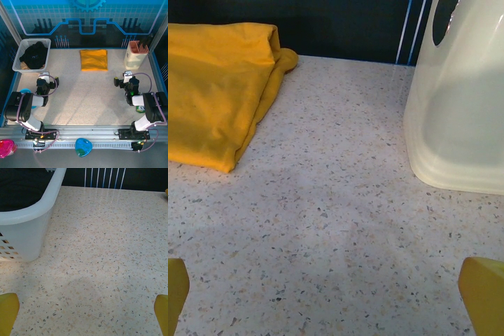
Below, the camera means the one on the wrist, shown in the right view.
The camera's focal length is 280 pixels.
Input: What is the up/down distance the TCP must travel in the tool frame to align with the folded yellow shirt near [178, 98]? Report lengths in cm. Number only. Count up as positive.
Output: 1.3
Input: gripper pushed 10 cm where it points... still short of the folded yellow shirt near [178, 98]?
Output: Yep.
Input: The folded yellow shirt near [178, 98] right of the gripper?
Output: Nope.
